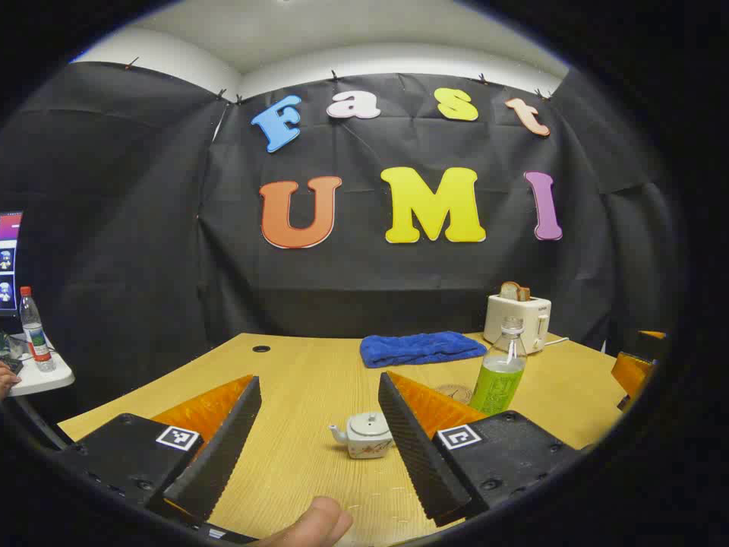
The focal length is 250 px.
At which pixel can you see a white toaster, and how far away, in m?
[499,313], 0.601 m

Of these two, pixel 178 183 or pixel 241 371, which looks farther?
pixel 178 183

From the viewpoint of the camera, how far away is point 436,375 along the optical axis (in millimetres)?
472

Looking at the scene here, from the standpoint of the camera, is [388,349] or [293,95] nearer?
[388,349]

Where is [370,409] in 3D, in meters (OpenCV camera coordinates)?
(0.022, 0.259, 0.354)

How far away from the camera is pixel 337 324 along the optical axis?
2.476ft

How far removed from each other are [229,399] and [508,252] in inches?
33.70

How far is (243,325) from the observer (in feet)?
2.557

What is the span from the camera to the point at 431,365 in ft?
1.733

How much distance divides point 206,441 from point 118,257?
30.65 inches

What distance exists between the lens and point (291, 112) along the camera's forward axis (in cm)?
84.7

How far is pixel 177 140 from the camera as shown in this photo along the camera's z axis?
0.620m

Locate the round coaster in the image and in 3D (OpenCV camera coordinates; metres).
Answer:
[455,393], at (0.185, 0.251, 0.389)

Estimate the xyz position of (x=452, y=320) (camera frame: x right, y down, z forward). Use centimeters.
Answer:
(28.9, 16.5, 73.3)

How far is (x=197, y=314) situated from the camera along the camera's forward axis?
29.18 inches

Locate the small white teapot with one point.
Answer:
(365, 434)

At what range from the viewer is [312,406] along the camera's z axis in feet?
1.147

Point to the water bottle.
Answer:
(500, 368)

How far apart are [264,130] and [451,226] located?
0.906 m

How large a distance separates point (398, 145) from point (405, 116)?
0.198 m

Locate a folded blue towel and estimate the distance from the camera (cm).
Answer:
[419, 349], 55.7 cm
